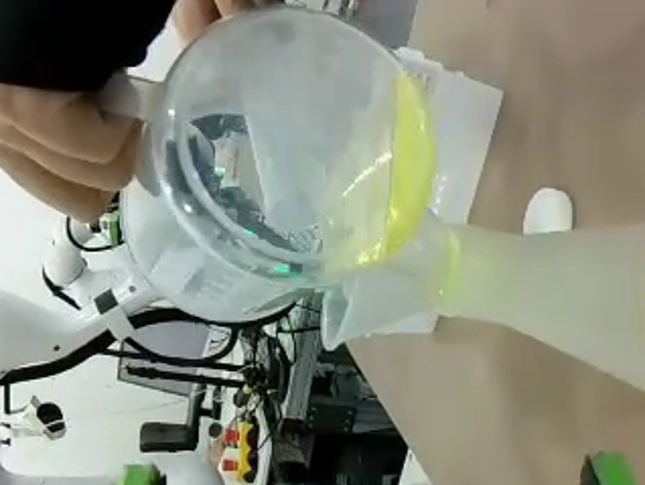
- Given the flask located at (583, 293) and the spot at pixel (238, 368), return the one closer to the camera. Format: JSON
- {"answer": "flask located at (583, 293)"}
- Tell me how far into the scene the spot at pixel (609, 291) sits, measured from the camera. Answer in feet. Format: JSON
- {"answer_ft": 1.2}
- distance camera the spot at pixel (244, 445)
Answer in feet. Format: JSON
- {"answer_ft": 7.2}
- Would you say the spot at pixel (607, 398) lies more than 0.7 feet from where the camera is? Format: JSON
- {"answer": true}
- How far away from the viewer does the spot at pixel (299, 27) sit (feet)? Format: JSON
- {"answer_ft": 0.8}
